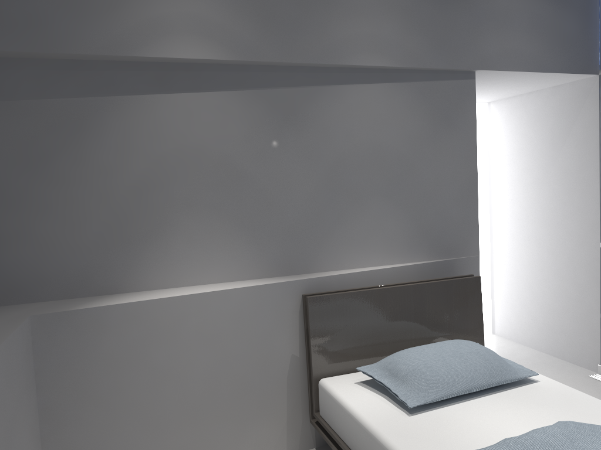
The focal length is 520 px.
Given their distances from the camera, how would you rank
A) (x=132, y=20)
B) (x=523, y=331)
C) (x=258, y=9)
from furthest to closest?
(x=523, y=331), (x=258, y=9), (x=132, y=20)

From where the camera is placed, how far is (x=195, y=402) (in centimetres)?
244

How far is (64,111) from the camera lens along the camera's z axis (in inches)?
93.4

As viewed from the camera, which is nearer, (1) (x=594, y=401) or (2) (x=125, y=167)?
(1) (x=594, y=401)

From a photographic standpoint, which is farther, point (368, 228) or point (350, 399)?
point (368, 228)

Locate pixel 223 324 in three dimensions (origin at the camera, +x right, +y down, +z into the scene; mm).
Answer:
(-365, 477, 2479)

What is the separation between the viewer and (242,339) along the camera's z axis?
252 cm

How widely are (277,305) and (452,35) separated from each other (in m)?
1.82

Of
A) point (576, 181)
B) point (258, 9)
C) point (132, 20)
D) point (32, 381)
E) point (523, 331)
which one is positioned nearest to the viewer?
point (32, 381)

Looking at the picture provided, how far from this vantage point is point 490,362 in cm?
236

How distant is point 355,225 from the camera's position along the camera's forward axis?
2879mm

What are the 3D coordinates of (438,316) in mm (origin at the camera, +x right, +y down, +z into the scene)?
(745, 497, 2816)

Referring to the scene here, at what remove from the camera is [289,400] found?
8.69ft

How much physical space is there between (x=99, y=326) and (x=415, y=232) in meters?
1.76

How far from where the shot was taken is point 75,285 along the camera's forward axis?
2.43 metres

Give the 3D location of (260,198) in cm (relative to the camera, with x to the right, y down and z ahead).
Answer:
(-21, -14, 269)

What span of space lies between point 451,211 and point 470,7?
3.88 feet

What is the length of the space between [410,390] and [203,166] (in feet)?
4.68

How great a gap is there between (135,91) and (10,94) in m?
0.53

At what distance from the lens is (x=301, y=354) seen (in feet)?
8.75

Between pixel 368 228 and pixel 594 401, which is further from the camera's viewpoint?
pixel 368 228

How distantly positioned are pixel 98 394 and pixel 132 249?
67cm

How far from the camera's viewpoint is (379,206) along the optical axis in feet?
9.58
